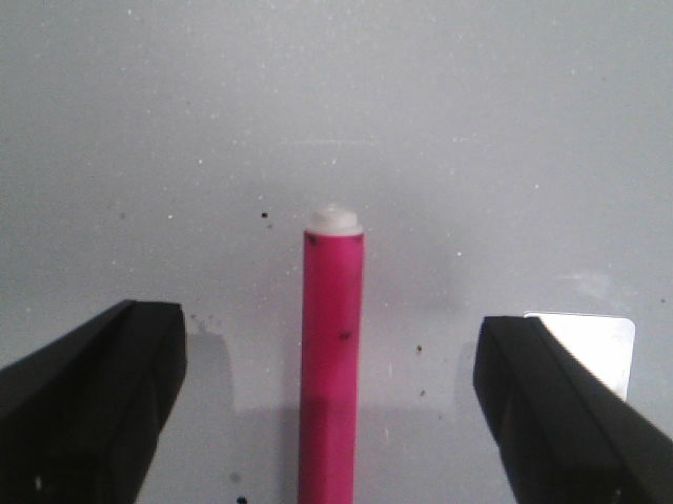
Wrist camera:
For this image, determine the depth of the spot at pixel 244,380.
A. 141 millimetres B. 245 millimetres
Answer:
A
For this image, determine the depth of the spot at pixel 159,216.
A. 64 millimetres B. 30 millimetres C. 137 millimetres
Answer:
C
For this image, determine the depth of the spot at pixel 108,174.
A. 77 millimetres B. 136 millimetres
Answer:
B
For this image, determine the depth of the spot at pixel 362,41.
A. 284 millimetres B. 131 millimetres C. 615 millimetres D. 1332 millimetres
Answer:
B
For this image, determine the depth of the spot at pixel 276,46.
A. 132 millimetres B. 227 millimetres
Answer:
A
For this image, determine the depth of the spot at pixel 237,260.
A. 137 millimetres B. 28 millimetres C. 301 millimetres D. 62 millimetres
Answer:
A
